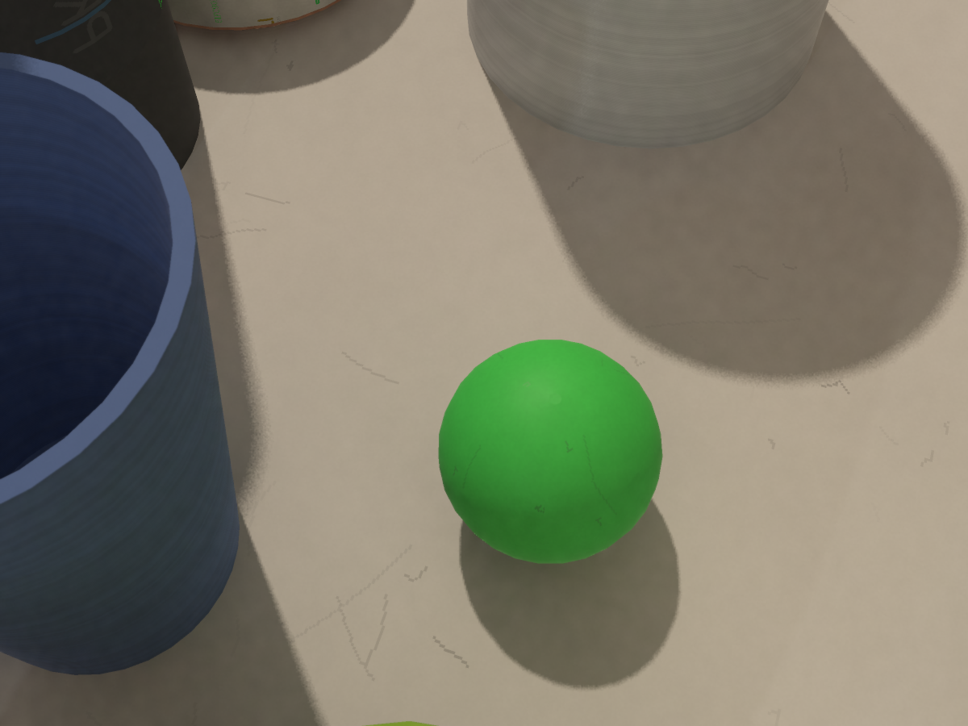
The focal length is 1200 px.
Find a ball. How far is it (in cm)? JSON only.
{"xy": [550, 451], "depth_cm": 21.0}
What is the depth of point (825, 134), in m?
0.297
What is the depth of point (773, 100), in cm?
29.7
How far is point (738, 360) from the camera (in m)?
0.266
